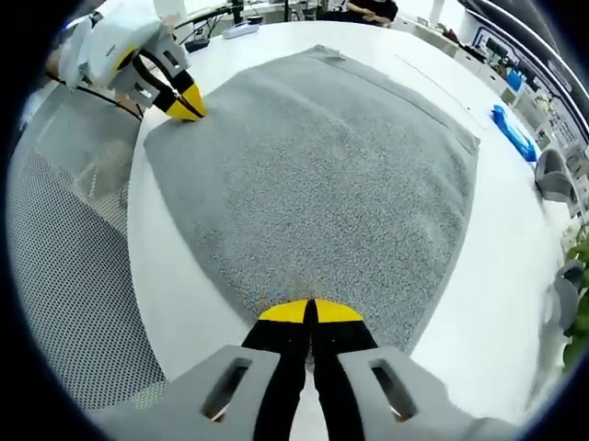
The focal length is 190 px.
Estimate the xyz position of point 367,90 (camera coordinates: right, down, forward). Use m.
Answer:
(0.085, -0.169, 0.217)

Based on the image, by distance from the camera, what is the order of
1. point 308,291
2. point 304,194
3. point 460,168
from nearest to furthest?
point 308,291
point 304,194
point 460,168

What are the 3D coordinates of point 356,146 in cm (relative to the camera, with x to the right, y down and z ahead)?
(4.8, -6.3, 17.0)

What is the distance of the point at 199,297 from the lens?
11.9cm

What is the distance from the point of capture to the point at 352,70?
0.811 ft

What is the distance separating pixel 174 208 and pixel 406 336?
218mm

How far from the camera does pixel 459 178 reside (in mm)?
165

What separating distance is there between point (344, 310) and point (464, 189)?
0.19 m

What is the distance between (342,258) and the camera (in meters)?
0.13

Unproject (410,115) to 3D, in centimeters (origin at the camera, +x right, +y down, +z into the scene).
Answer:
(13.5, -12.7, 19.9)

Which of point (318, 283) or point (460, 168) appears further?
point (460, 168)

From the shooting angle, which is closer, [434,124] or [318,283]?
[318,283]

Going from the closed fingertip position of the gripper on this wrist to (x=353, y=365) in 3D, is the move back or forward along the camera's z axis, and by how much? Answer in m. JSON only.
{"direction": "back", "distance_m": 0.076}

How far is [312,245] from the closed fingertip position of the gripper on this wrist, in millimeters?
35

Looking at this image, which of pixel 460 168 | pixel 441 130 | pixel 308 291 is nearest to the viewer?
pixel 308 291

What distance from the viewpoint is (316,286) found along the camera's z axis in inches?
4.78

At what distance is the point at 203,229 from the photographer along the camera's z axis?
138 millimetres

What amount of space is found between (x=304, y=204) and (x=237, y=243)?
57 mm

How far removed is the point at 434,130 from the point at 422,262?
0.564 feet

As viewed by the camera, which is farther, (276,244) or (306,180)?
(306,180)

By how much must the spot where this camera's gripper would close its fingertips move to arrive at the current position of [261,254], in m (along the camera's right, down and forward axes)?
(-0.041, -0.028, 0.002)

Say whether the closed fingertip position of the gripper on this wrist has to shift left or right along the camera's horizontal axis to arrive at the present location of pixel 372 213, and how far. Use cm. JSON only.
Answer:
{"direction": "right", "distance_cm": 4.0}

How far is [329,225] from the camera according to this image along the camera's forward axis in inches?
5.47

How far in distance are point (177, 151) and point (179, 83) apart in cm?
8.0

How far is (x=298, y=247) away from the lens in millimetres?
132

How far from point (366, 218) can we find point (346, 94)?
0.553ft

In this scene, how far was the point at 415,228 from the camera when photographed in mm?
140
